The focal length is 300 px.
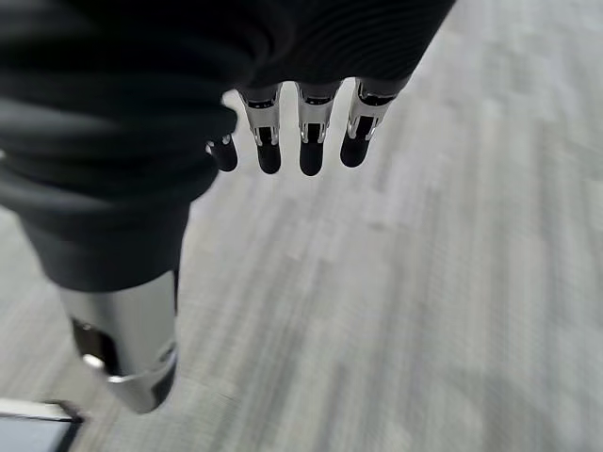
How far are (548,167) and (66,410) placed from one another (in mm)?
1294

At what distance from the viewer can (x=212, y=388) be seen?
25.71 inches

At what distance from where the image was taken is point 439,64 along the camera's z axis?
0.91 metres

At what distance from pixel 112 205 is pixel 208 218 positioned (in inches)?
37.38

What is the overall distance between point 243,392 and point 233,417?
0.05 metres

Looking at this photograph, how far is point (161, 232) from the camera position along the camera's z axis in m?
0.06

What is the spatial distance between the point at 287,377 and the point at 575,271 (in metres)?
0.55

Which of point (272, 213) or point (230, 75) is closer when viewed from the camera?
point (230, 75)

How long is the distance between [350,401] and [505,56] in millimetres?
982

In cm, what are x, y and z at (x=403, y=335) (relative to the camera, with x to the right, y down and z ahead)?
(22.2, 18.2, 56.4)

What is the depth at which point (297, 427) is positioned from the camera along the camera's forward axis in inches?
21.79

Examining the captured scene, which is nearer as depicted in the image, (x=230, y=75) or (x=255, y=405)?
(x=230, y=75)

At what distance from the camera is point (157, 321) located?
76 millimetres

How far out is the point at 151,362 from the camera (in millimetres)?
83

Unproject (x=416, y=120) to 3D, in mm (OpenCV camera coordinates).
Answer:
(363, -332, 832)

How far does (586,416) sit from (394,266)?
359 mm

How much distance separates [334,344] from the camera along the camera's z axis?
0.60m

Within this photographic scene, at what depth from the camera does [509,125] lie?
0.71 m

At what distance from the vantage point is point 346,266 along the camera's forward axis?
67.9 centimetres

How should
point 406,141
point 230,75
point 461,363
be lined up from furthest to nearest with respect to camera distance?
point 406,141, point 461,363, point 230,75

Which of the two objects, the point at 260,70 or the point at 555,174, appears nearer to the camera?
the point at 260,70

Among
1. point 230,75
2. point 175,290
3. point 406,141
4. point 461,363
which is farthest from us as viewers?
point 406,141

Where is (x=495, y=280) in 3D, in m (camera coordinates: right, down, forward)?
(0.388, 0.076, 0.555)
